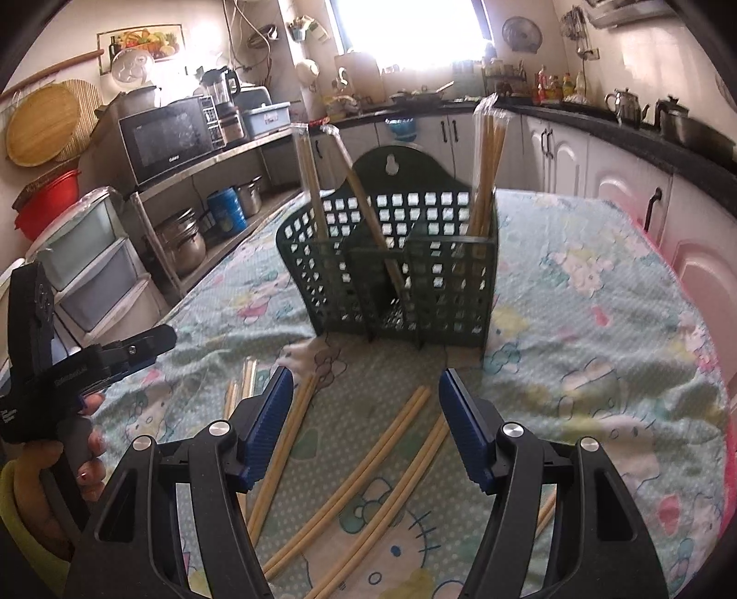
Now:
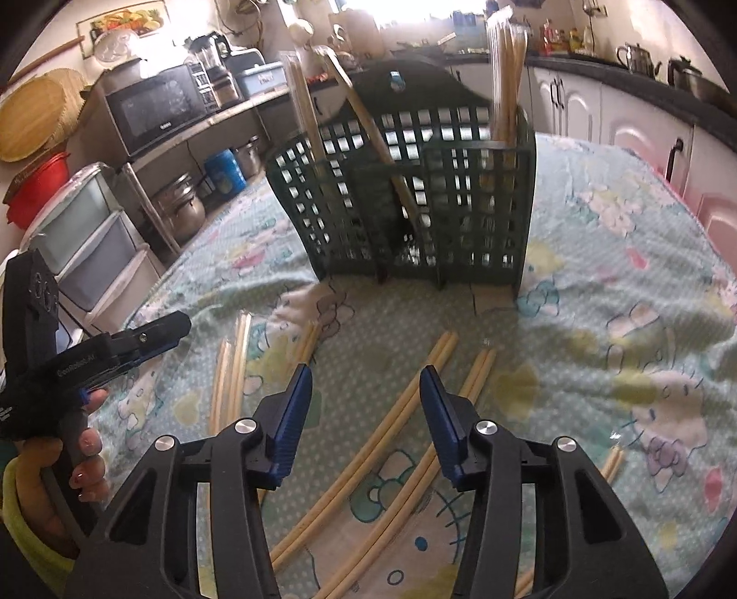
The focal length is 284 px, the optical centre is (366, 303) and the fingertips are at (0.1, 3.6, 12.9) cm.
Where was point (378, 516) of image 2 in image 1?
[361, 528]
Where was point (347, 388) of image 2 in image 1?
[339, 429]
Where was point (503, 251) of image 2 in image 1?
[472, 321]
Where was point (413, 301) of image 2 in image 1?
[396, 359]
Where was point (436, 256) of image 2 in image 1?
[416, 323]
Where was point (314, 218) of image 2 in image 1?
[315, 284]
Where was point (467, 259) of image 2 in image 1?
[441, 327]
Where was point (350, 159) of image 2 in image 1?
[348, 238]
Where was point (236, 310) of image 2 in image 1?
[243, 356]
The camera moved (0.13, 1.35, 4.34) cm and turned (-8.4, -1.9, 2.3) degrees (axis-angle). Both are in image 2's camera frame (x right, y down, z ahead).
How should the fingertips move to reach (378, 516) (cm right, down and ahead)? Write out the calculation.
Same point in image 1: (361, 528)
Lens distortion: too large to triangulate
Depth ≈ 11.4 cm
Right of the camera ≈ 0.6 cm
Down from the camera ≈ 10.8 cm
Offset = (right, down, depth) - fingertips = (0.6, 10.8, 11.4) - (0.1, 3.6, 12.9) = (0.5, 7.2, -1.5) cm
Between the fingers? no
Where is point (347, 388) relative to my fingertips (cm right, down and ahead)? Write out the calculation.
Same point in image 1: (339, 429)
Lens distortion: small
Corrected for the turn = (339, 429) rotated by (8.4, 1.9, -2.3) degrees = (354, 382)
Disparity in x = 354 - 347 = 7 px, too small to triangulate
Depth ≈ 17.0 cm
Right of the camera ≈ -1.1 cm
Down from the camera ≈ 5.3 cm
Offset = (right, down, depth) - fingertips = (-1.1, 5.3, 17.0) - (0.1, 3.6, 12.9) = (-1.2, 1.7, 4.1) cm
Between the fingers? no
